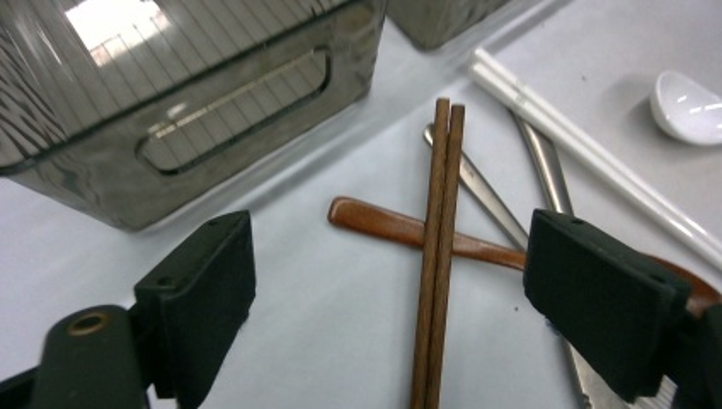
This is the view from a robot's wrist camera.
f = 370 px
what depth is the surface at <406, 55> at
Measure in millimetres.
Depth: 222 millimetres.

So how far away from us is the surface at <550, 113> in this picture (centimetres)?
Roughly 20.8 centimetres.

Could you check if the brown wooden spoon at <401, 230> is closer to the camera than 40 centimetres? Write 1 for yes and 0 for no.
1

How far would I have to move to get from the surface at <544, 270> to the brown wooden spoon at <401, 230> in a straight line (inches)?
3.8 inches or so.

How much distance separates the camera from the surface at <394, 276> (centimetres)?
Approximately 18.2 centimetres.

